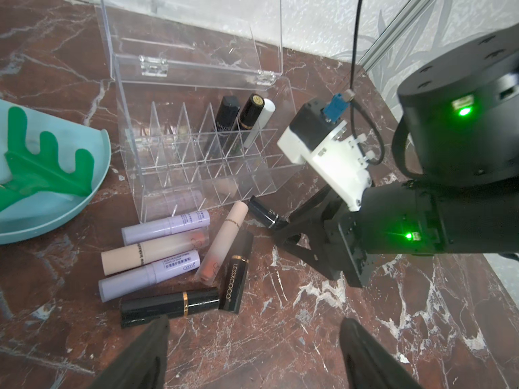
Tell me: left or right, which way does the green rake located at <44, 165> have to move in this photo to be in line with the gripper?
Right
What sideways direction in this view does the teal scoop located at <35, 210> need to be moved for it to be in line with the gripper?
Right
